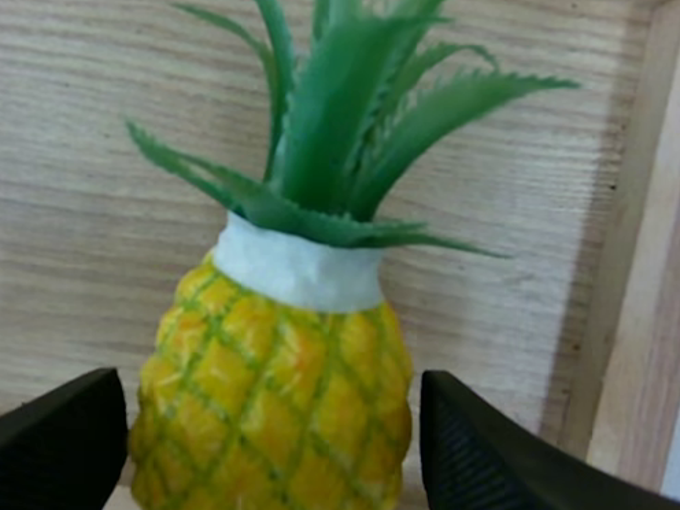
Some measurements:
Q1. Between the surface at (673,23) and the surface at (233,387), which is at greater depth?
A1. the surface at (673,23)

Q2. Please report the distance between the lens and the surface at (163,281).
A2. 14.4 cm

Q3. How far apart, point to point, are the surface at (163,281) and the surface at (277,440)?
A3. 7.0 cm

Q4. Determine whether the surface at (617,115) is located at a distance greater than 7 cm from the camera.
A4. yes

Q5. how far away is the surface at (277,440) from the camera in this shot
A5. 9.0 cm

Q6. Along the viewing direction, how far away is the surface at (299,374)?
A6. 9.1 cm

